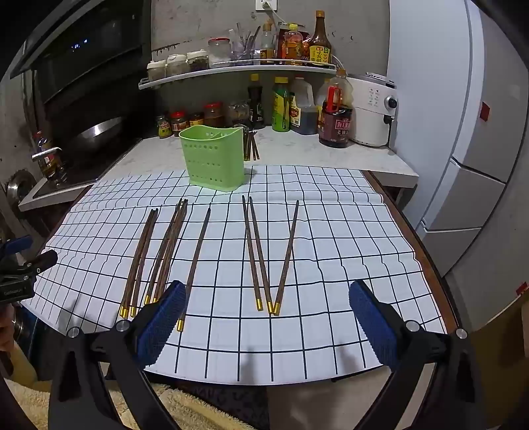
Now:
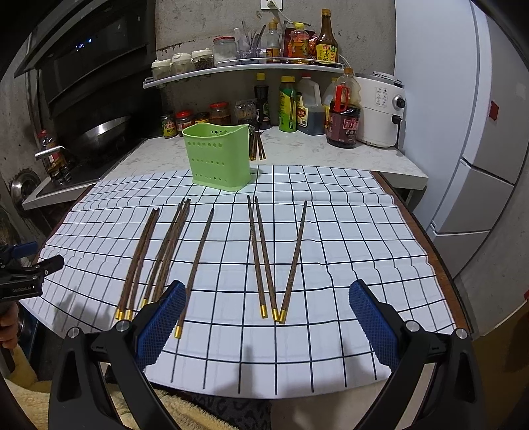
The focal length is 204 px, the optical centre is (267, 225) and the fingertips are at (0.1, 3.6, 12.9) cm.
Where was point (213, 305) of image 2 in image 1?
[212, 299]
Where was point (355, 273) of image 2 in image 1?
[344, 268]
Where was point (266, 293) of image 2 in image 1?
[262, 288]
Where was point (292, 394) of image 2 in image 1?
[287, 380]
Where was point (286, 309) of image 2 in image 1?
[280, 302]
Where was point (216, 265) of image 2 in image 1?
[214, 262]
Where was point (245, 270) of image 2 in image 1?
[241, 267]
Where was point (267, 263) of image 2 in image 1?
[262, 260]
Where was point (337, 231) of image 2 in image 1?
[328, 229]
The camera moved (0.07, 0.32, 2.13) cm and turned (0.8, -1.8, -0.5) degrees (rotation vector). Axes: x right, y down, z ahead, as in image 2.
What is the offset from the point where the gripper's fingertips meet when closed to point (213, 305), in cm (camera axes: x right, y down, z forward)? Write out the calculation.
Match in image 1: (212, 299)
Lens distortion: small
Corrected for the turn = (212, 299) rotated by (-0.8, 1.8, 0.5) degrees = (218, 301)
Shift in x = 218 - 213 = 5 px, too small to triangulate
Depth ≈ 24.9 cm
Right of the camera ≈ -7.1 cm
Down from the camera ≈ 10.5 cm
Offset = (right, down, depth) - fingertips = (-7.1, 10.5, 24.9) - (0.1, 3.6, 12.9) = (-7.2, 6.9, 12.0) cm
If I closed now, would that point be between the fingertips? no
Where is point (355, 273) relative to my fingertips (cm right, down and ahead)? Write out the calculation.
Match in image 1: (344, 268)
Lens distortion: small
Corrected for the turn = (344, 268) rotated by (-0.8, 1.8, 0.5) degrees = (351, 272)
Shift in x = 351 - 355 = -4 px, too small to triangulate
Depth ≈ 27.8 cm
Right of the camera ≈ 13.1 cm
Down from the camera ≈ 7.0 cm
Offset = (right, down, depth) - fingertips = (13.1, 7.0, 27.8) - (0.1, 3.6, 12.9) = (13.0, 3.4, 14.9) cm
If I closed now, would that point be between the fingertips? no
